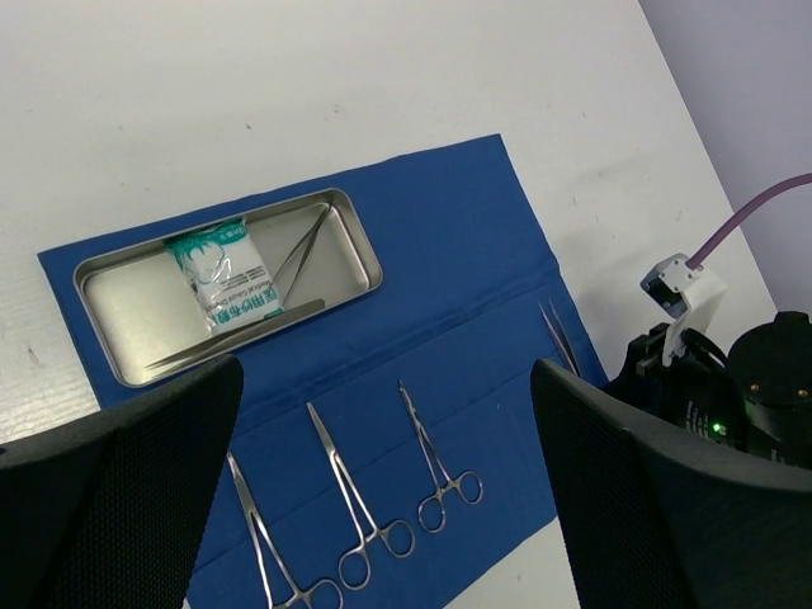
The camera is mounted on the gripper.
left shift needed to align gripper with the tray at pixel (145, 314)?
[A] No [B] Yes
[B]

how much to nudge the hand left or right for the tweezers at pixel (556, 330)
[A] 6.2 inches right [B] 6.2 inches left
[A]

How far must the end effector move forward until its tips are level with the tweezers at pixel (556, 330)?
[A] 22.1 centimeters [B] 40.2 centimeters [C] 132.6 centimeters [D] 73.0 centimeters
[A]

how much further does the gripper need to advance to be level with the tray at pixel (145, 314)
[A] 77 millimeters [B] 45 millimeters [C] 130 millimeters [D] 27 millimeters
[C]

